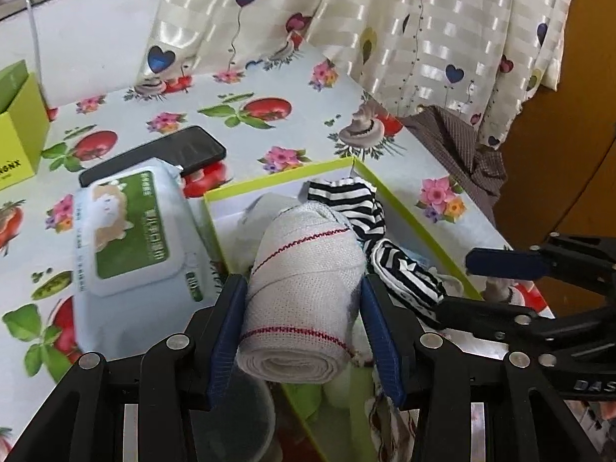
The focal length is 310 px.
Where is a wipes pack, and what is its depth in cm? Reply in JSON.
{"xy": [145, 275], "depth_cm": 15.3}
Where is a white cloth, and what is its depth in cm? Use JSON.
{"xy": [303, 291], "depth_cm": 10.1}
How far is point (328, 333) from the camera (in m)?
0.093
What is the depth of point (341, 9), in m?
0.466
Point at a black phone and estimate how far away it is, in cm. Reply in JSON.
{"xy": [190, 149], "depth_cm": 32.4}
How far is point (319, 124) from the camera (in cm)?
39.5
